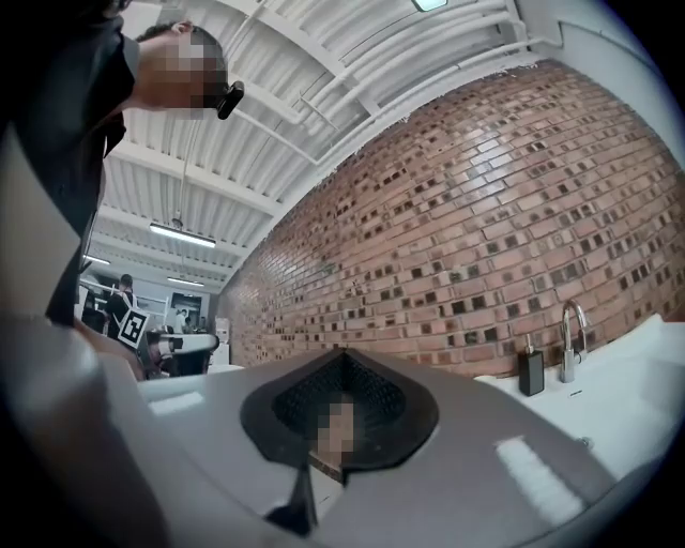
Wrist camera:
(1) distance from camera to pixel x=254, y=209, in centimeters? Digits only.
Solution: 224.0
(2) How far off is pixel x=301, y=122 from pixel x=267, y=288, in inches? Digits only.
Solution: 68.3
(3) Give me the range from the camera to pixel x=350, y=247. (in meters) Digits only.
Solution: 1.000
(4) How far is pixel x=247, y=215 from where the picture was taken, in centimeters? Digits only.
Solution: 233.6
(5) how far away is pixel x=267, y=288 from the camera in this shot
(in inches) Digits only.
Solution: 70.6
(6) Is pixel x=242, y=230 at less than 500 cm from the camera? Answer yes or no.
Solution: yes
